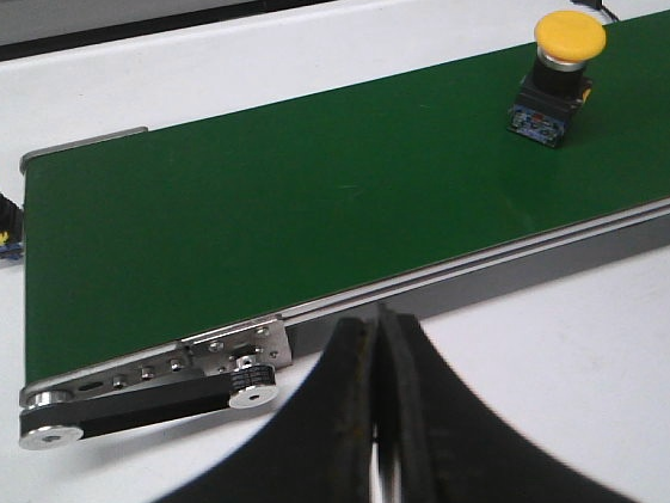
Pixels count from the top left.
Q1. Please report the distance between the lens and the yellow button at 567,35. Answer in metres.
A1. 0.313 m.

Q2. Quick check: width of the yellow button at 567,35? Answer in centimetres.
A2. 3.5 cm.

